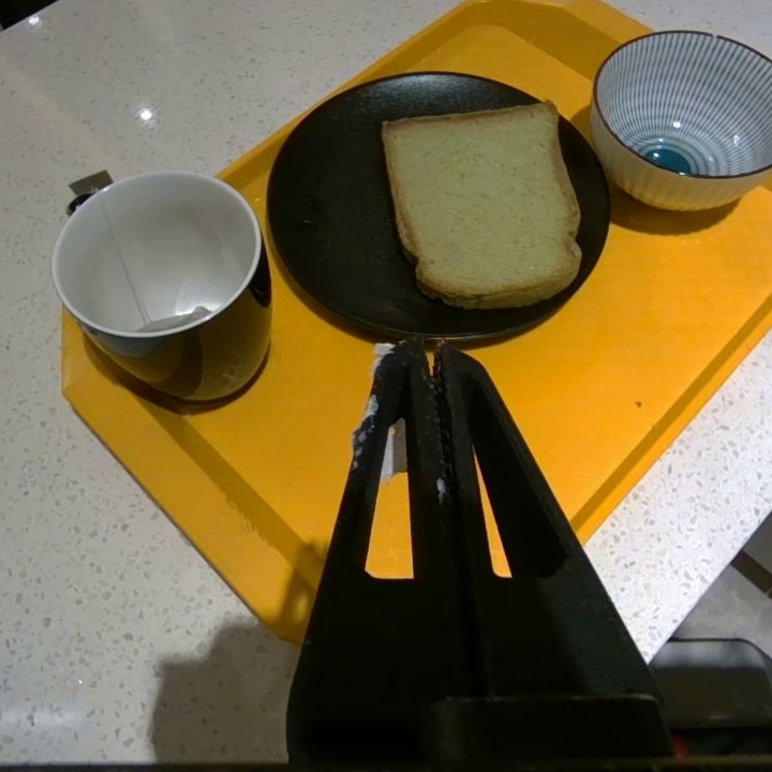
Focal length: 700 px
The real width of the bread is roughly 104 mm.
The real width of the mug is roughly 91 mm.
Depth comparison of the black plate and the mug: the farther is the black plate.
